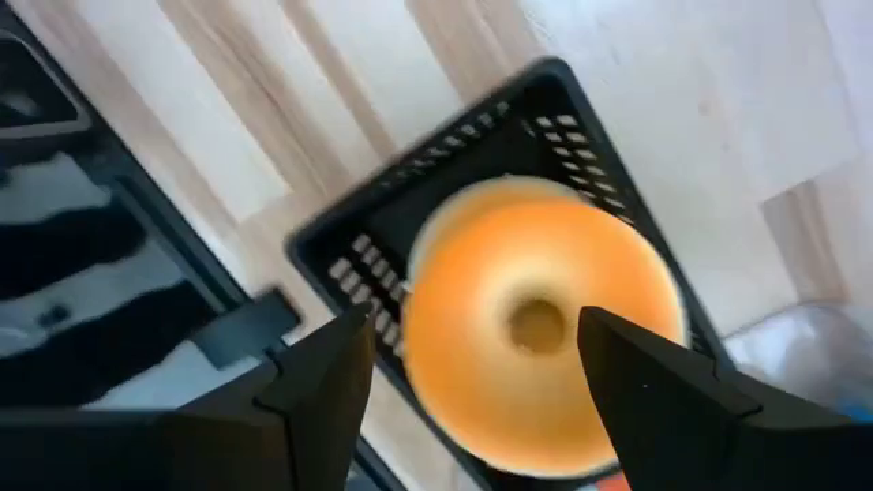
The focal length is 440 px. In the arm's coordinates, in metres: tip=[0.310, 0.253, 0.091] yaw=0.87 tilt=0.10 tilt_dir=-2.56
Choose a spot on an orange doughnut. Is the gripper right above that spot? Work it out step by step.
Orange doughnut: at (539, 334)
Going straight down, the gripper lands at: (480, 308)
Offset right in the picture ≈ 0.016 m
Offset up in the picture ≈ -0.008 m
Picture right, in the arm's axes = (cos(yaw), sin(yaw)) = (cos(0.87), sin(0.87)) = (0.645, 0.764)
Picture up, in the arm's axes = (-sin(yaw), cos(yaw)) = (-0.764, 0.645)
Move = offset right × picture right + offset up × picture up = 0.016 × (0.645, 0.764) + (-0.008) × (-0.764, 0.645) = (0.016, 0.007) m
Goal = tip + move = (0.310, 0.253) + (0.016, 0.007) = (0.326, 0.260) m
Length of the move = √(0.016² + 0.007²) = 0.017 m
Lined up (within 0.02 m)? 0.017 < 0.02, so yes
